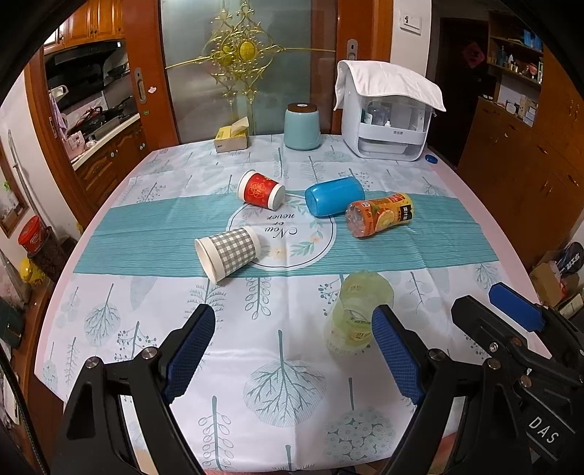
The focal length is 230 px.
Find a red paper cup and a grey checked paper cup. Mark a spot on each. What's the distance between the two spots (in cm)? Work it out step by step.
Red paper cup: at (258, 190), depth ≈ 41.2 cm
Grey checked paper cup: at (222, 253), depth ≈ 29.8 cm
Difference in the image plane ≈ 12.0 cm
Depth difference = 41.2 - 29.8 = 11.4 cm
Total distance = √(difference in the image plane² + depth difference²) = √(12.0² + 11.4²) = 16.6 cm
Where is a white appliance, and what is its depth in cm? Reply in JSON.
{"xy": [408, 98], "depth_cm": 46.3}
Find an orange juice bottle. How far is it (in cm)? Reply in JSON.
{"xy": [368, 216], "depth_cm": 35.3}
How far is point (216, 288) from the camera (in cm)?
32.8
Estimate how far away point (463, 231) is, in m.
0.408
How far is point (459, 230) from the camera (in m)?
0.411
